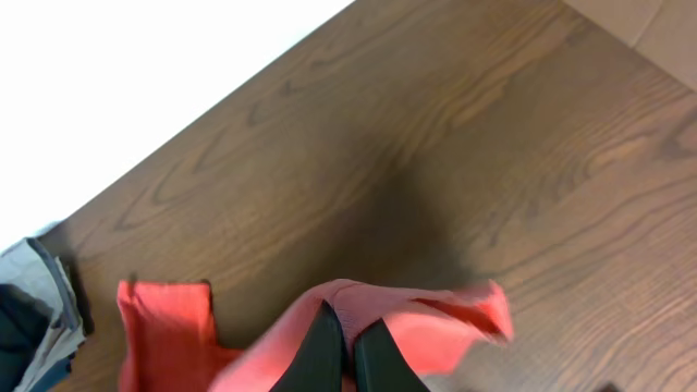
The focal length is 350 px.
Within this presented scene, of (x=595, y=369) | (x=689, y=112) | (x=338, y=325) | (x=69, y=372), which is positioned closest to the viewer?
(x=338, y=325)

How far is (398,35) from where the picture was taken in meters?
0.64

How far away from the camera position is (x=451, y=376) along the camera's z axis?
0.46 m

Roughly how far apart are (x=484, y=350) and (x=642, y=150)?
0.34 metres

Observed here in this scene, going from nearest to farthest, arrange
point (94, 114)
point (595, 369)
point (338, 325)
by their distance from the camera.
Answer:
point (338, 325)
point (595, 369)
point (94, 114)

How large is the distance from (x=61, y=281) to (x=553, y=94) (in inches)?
35.09

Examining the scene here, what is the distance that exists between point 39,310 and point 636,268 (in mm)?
917

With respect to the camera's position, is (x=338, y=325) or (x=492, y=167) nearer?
(x=338, y=325)

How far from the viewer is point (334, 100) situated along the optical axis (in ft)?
2.09

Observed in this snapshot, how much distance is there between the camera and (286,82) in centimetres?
68.0

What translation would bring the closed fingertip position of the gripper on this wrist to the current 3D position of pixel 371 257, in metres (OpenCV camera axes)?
(0.040, 0.060, 0.441)

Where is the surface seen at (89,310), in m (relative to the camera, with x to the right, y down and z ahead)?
(-0.478, 0.218, 0.654)

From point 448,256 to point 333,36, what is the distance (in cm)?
46.4

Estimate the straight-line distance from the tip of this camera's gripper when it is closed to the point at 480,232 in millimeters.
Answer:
451

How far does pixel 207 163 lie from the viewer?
677 millimetres

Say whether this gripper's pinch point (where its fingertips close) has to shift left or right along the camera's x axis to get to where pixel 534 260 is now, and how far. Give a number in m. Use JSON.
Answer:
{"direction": "right", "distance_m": 0.254}

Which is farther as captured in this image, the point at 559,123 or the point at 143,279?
the point at 143,279

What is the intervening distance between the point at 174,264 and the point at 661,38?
82.7 centimetres

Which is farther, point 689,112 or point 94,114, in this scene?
point 94,114

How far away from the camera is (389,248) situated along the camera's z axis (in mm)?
533

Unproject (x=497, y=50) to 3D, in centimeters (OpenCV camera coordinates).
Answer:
(25.0, -23.7, 57.7)

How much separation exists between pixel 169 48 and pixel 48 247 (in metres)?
0.52

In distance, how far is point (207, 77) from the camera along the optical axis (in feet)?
2.07

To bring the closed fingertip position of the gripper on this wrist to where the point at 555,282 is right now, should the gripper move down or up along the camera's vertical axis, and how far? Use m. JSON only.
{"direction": "down", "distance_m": 0.080}

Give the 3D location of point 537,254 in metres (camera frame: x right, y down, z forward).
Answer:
(0.259, 0.081, 0.474)

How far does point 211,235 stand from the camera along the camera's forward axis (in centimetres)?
62.6

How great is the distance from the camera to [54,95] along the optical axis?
0.52m
